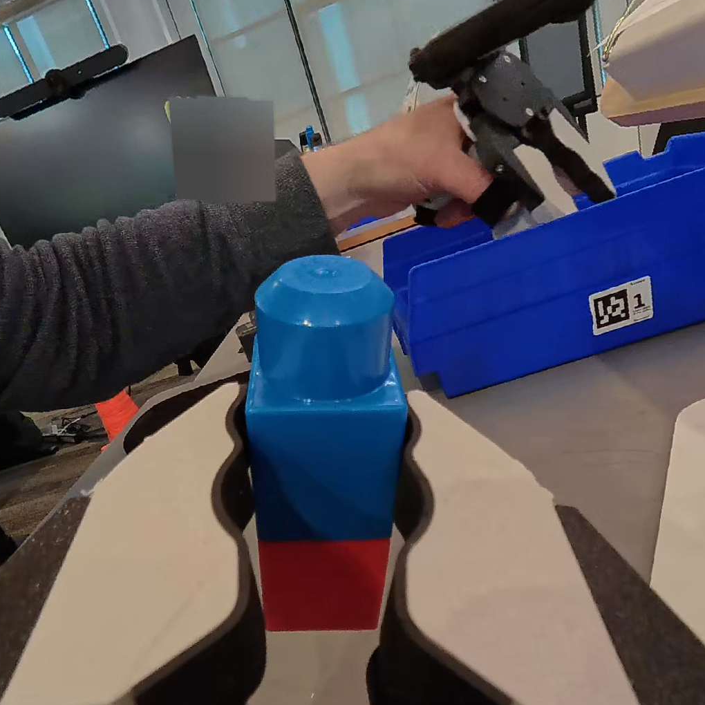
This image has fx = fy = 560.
Tell me if the red block at (322,583) is nearer to the camera than 8 cm.
no
Depth to the blue block at (322,454), please. (Unit: centimeters) Just the number.
11.1
From this vantage point, how far off is the blue bin at (556,281) in centimeters? Just the number.
39.3
How far off is the grey table at (591,425) from whoever took this picture in centimeters? Just the number.
32.8
What is the true 3D distance from the blue block at (322,454) to the grey table at (591,425) in centimeters? Just the number.
26.1
Along the viewing direction, how far away is the point at (280,345) in centimeters? Just the number.
10.5
Work out which of the point at (271,356) and the point at (681,555) is closer to the camera.
point at (271,356)
